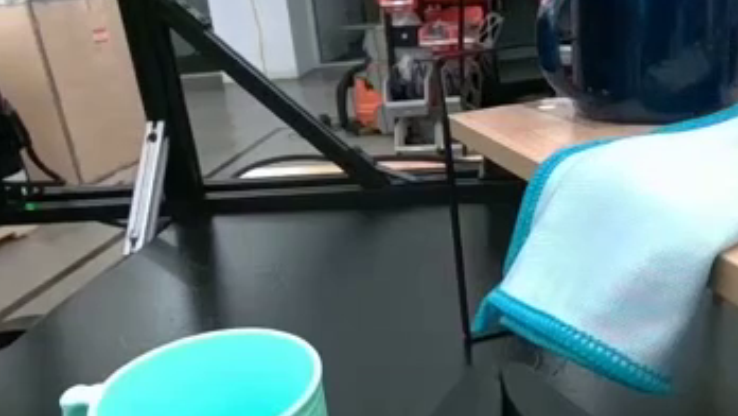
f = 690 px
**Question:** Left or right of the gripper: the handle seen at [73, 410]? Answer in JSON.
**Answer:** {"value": "left"}

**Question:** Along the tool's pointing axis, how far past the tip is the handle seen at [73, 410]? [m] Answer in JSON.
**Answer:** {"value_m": 0.152}

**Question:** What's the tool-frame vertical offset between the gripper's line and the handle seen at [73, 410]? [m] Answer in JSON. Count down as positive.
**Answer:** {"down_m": 0.099}

